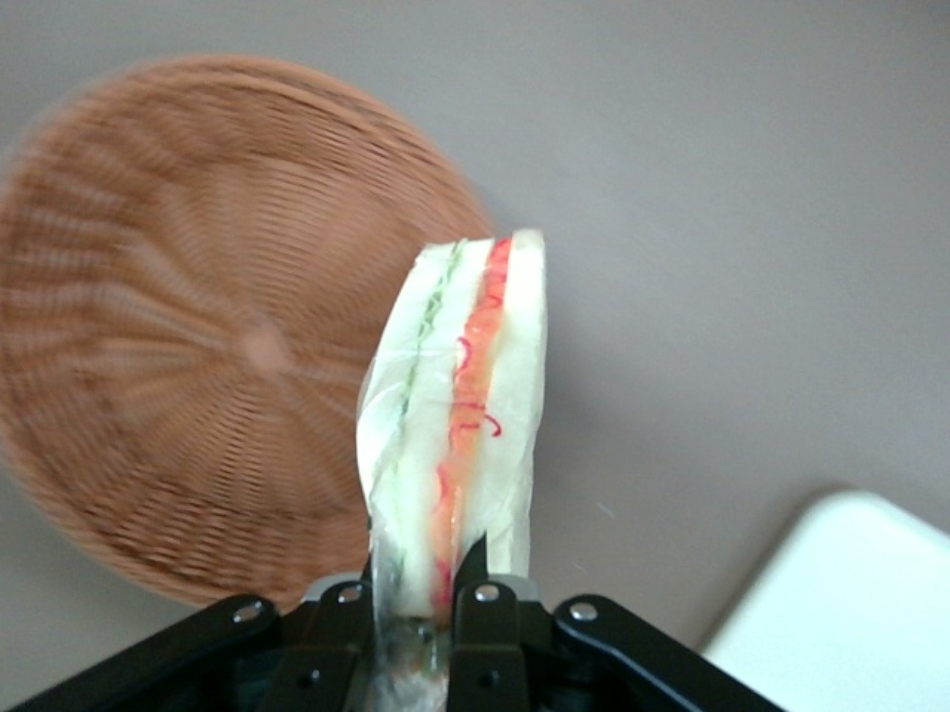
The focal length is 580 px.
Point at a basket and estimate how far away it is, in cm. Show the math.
Position in the image: (215, 221)
Endpoints: (111, 565), (301, 68)
Apparent size = √((301 − 111)² + (565 − 68)²) = 532 px
Real size ≈ 28.4 cm
Depth = focal length × real size / apparent size = 580 × 28.4 / 532 = 31.0 cm
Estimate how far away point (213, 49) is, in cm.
32.2
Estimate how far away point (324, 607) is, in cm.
11.3
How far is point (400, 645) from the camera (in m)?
0.119
